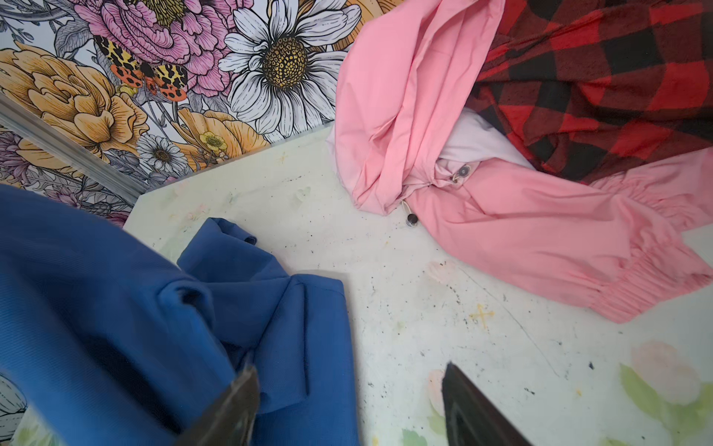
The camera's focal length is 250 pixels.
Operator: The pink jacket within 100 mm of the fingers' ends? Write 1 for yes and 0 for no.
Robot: 0
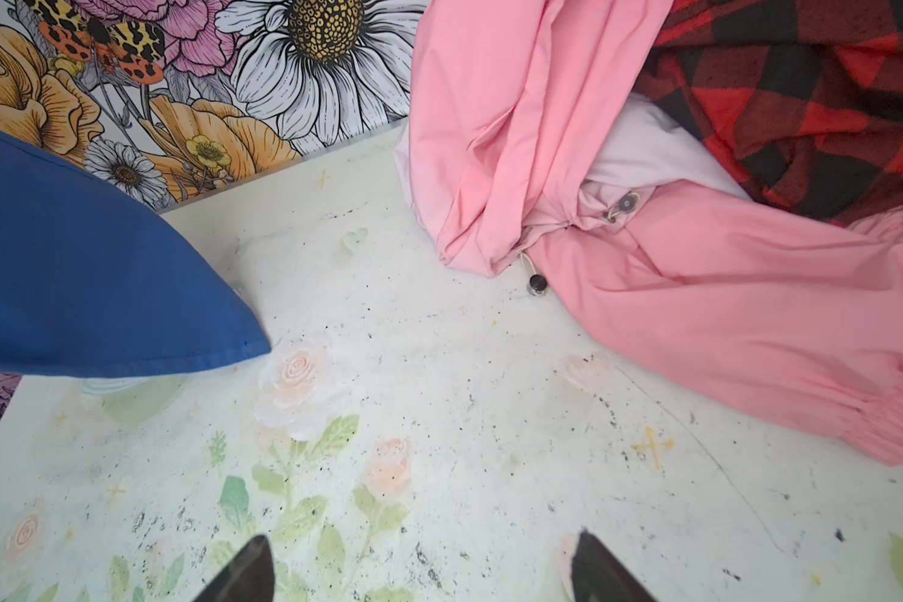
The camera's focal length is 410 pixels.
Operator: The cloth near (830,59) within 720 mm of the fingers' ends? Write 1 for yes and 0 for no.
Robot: 1
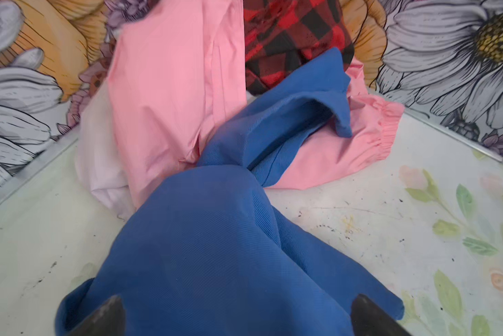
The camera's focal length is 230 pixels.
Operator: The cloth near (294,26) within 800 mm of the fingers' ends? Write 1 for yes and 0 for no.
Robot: 1
